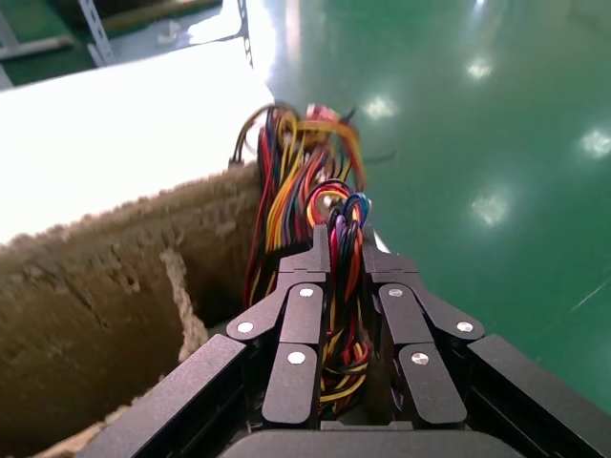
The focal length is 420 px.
Q1. The spot near (52, 316) is how far from the camera? [cm] Roughly is fine. Answer in a sentence.
A1. It's roughly 26 centimeters from the lens.

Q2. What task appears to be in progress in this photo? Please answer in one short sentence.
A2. The gripper appears to be handling a bundle of wires beside a brown container.

Q3. Is it the case that the surface at (48, 66) is closer to the camera than the surface at (173, 38)?
A3. No.

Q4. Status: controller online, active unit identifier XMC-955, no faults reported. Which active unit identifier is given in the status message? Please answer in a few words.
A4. XMC-955

Q5. Which is the more faraway one, the surface at (96, 417) or the surface at (19, 313)? Answer in a sentence.
A5. I'd go with the surface at (96, 417).

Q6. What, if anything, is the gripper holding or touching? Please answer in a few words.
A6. A bundle of multicoloured wires

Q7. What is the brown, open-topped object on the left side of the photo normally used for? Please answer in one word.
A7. Storage

